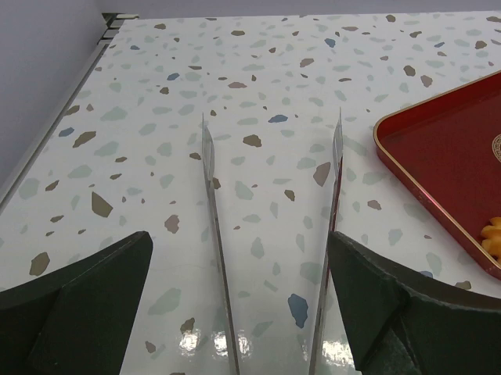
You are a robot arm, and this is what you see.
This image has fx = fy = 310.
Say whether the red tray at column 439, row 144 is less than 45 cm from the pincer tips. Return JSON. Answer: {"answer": true}
